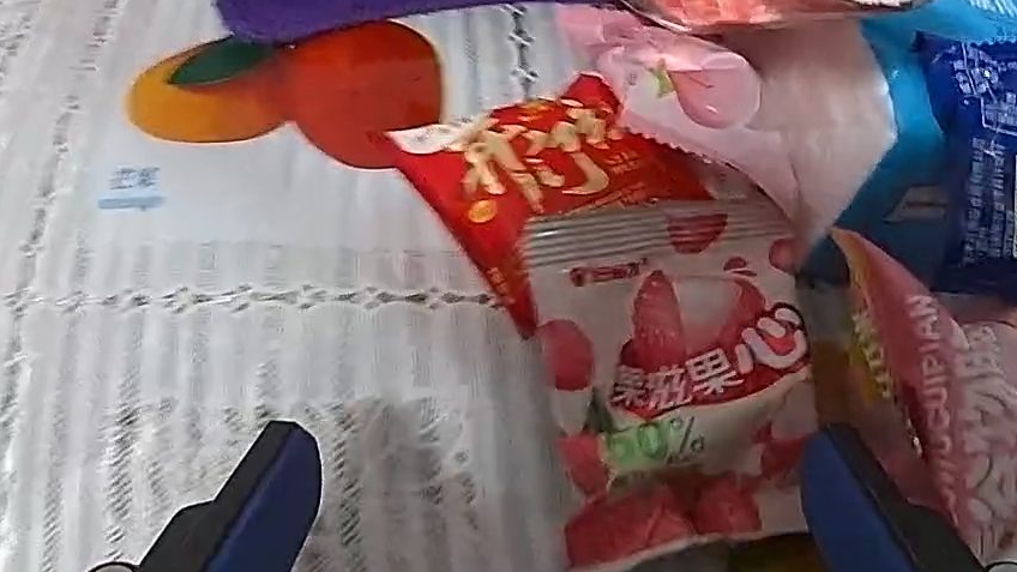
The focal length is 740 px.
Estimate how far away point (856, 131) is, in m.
0.147
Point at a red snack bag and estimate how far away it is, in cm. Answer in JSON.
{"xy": [671, 315], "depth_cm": 14.1}
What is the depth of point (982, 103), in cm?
12.8
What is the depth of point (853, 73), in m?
0.147
